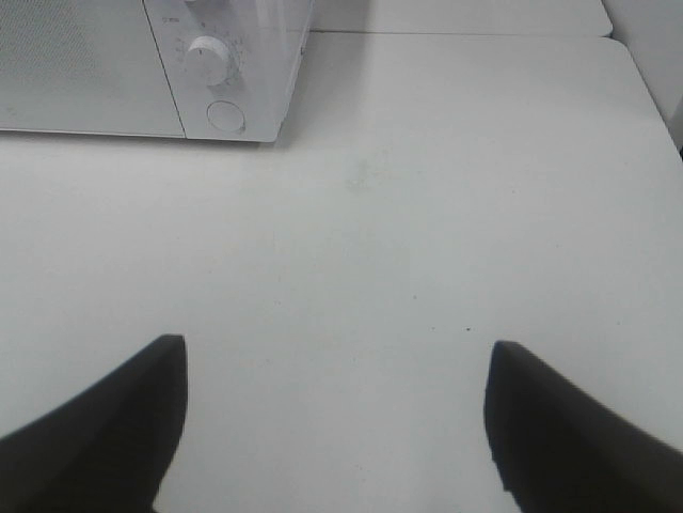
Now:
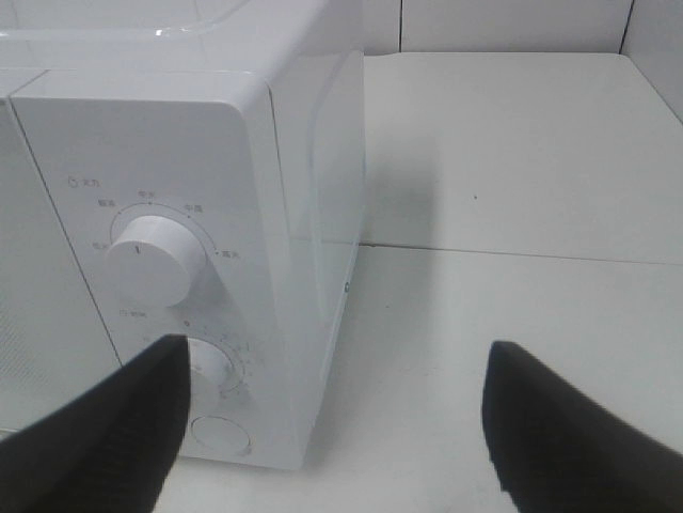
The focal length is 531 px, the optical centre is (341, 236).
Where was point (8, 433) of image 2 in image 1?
[81, 135]
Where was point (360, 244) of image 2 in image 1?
[311, 30]
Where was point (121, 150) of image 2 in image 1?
out of view
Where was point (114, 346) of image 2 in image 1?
[158, 49]
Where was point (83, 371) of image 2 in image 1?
[137, 71]
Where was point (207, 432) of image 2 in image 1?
[217, 115]
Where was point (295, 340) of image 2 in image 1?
[268, 45]
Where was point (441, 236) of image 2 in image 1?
[374, 23]
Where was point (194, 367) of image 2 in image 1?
[211, 49]
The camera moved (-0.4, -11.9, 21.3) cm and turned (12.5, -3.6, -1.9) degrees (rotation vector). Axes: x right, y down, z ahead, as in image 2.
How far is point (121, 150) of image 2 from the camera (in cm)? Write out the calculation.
Match in image 1: out of view, so can't triangulate
Estimated depth ≈ 21.1 cm
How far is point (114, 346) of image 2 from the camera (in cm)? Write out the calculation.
Match in image 1: (158, 49)
Lens distortion: small
With the camera's turn undone = (158, 49) rotated by (-12.5, 3.6, 1.9) degrees = (207, 169)
Parallax in y = 169 − 346 = -177 px
Pixels from centre = 169 − 236 = -67 px
Depth = (focal length × move down − pixels from centre × move ahead) ÷ parallax = (531 × (-11.9) − (-67) × 21.3) ÷ (-177) = (-6318.9 − (-1427.1)) ÷ (-177) = -4891.8 ÷ (-177) = 27.6 cm
